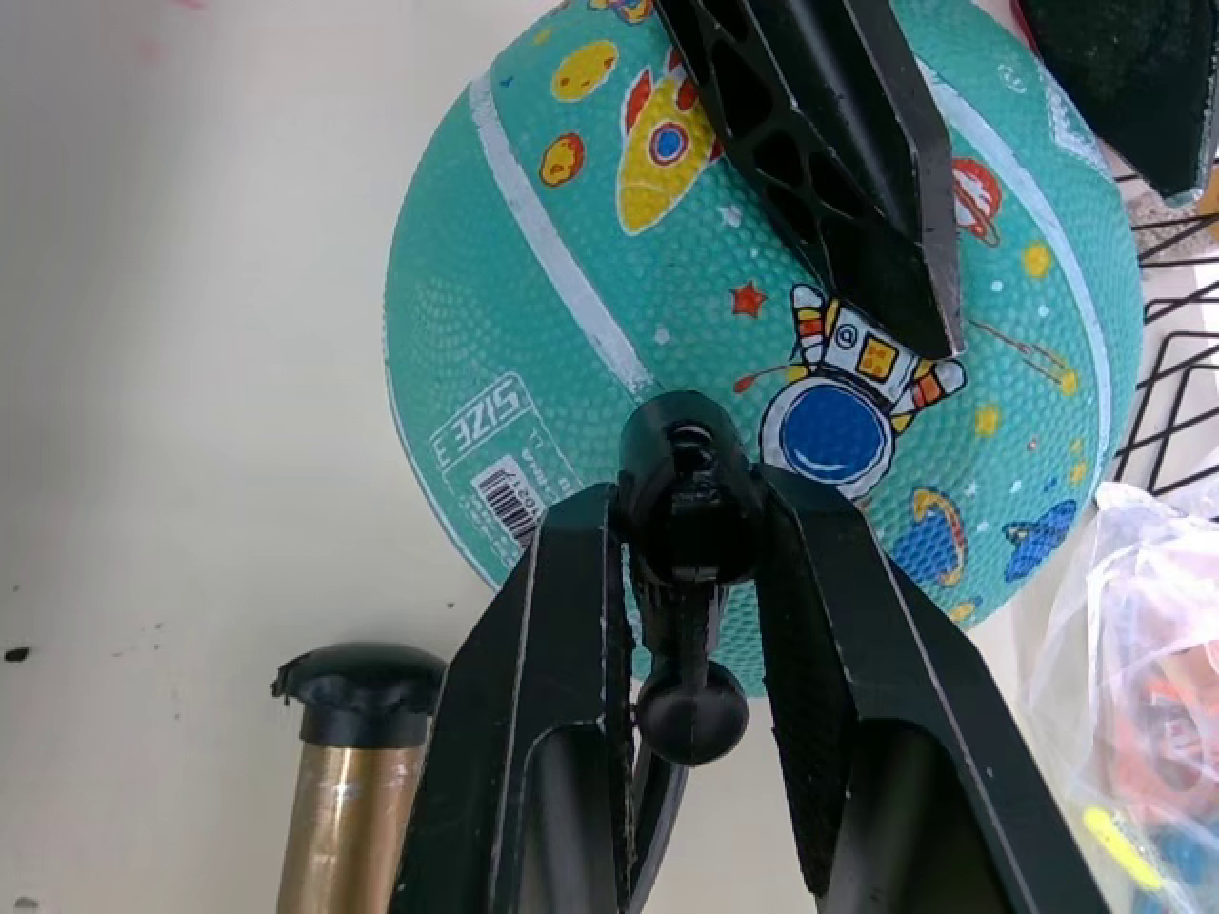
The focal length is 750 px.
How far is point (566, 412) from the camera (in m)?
0.118
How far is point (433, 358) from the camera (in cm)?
13.1
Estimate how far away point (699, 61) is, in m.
0.105
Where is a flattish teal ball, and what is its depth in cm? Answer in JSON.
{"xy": [585, 265], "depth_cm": 11.3}
